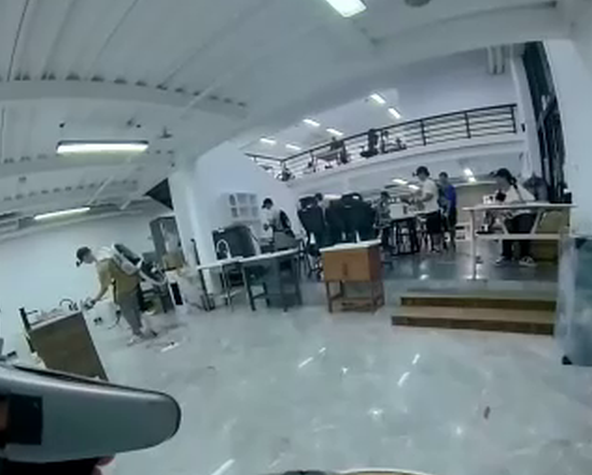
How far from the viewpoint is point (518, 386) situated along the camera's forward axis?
1.138m

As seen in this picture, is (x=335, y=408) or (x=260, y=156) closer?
(x=335, y=408)

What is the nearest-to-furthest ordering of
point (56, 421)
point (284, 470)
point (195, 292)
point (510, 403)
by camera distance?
point (56, 421), point (284, 470), point (510, 403), point (195, 292)

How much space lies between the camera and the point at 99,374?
1833 mm

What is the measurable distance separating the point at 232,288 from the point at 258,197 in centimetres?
183.7

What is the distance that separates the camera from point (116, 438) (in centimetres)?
8.8

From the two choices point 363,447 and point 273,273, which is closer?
point 363,447

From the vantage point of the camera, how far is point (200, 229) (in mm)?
4782

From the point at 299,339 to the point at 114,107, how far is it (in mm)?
3285

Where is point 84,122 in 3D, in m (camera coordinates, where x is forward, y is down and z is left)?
(3.027, -1.501, 2.441)

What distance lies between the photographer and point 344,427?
1.125 meters

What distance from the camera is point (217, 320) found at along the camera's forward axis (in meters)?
3.657

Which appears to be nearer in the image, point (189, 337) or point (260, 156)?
point (189, 337)

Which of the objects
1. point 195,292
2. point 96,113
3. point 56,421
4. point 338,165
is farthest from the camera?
point 338,165

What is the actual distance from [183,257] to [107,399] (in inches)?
220.87

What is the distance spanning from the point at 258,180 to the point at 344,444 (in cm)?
503.1

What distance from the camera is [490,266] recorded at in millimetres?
3088

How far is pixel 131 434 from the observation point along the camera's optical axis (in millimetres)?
93

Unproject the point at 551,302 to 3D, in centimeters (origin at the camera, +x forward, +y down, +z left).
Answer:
(186.1, 39.2, -218.7)

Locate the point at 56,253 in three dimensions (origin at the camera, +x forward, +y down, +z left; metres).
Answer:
(4.619, 0.000, 4.535)

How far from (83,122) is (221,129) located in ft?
5.974

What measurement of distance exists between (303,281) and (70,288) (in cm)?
450.8

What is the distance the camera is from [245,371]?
195.2 centimetres
